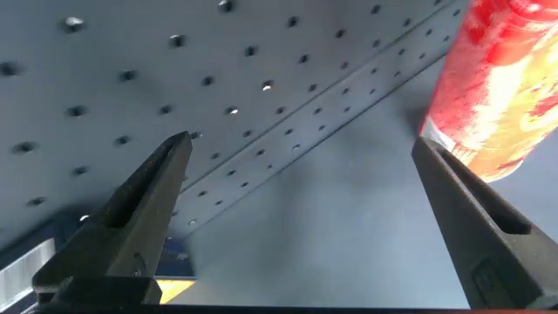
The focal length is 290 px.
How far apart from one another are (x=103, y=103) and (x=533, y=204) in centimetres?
24.9

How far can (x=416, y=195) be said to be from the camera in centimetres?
19.5

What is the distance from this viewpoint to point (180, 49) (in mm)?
117

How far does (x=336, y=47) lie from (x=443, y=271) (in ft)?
0.493

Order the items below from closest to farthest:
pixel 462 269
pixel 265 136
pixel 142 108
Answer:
pixel 462 269 < pixel 142 108 < pixel 265 136

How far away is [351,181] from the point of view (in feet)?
0.683

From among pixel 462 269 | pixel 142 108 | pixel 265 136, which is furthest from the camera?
pixel 265 136

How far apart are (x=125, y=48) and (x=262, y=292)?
0.546 ft

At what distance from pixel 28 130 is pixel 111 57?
44mm

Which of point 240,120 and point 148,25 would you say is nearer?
point 148,25

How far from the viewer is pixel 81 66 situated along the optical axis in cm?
10.2

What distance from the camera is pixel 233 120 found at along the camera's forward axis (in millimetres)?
164

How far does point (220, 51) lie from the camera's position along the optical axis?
0.128 m

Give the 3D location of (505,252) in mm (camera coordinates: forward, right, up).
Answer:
(74, 60, -24)

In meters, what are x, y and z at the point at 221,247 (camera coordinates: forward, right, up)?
(0.216, -0.043, -0.066)

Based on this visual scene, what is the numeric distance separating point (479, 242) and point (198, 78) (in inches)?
4.91

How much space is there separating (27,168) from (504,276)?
6.84 inches

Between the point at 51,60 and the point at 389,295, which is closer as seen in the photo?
the point at 51,60

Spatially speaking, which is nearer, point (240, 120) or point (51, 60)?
point (51, 60)

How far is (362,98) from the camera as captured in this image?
0.729 ft

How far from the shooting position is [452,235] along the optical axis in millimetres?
98

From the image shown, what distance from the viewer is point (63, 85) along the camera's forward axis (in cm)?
10.3

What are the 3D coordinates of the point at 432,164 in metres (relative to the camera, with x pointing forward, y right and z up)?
(0.111, 0.060, -0.001)
